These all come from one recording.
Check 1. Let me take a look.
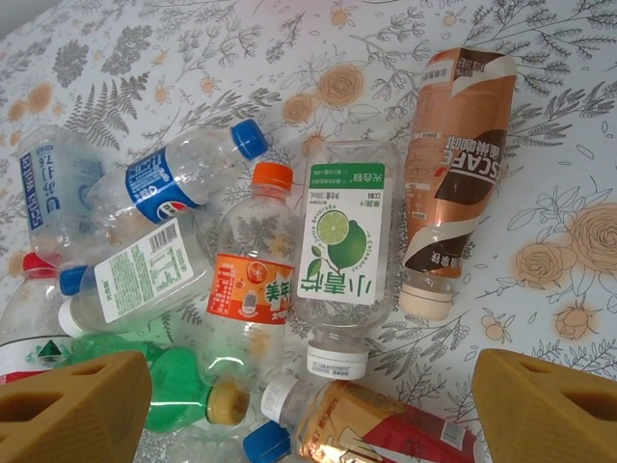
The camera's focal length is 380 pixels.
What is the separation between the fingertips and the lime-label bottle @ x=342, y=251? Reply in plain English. The distance from the fingertips to the lime-label bottle @ x=342, y=251 is 0.158 m.
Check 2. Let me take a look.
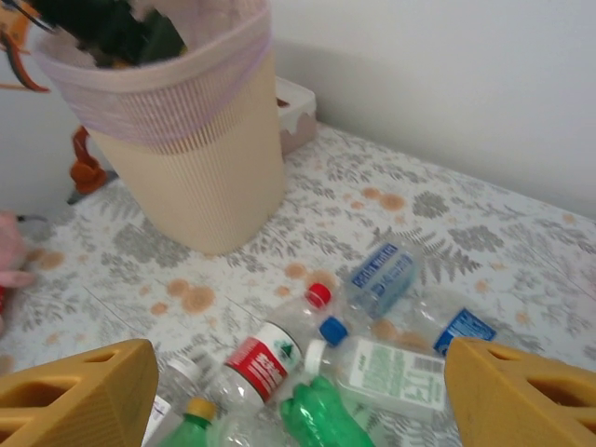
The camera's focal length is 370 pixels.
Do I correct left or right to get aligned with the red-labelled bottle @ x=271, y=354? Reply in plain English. Horizontally, the red-labelled bottle @ x=271, y=354 is offset from the gripper to the left.
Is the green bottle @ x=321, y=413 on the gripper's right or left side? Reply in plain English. To reach the green bottle @ x=321, y=413, the hand has to go right.
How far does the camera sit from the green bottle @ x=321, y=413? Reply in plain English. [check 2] Along the camera's viewing axis, the green bottle @ x=321, y=413 is 0.350 m out.
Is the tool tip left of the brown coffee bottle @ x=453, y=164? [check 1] yes
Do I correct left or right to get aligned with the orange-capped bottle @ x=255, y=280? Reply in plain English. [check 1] In the photo, the orange-capped bottle @ x=255, y=280 is found to the left of the gripper.
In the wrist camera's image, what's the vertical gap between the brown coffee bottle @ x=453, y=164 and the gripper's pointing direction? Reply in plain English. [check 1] In the tool frame, the up-or-down offset from the tool line to the brown coffee bottle @ x=453, y=164 is 0.010 m up.
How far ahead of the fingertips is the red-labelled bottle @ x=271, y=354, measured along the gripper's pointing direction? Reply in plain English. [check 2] The along-axis distance from the fingertips to the red-labelled bottle @ x=271, y=354 works out to 0.213 m.
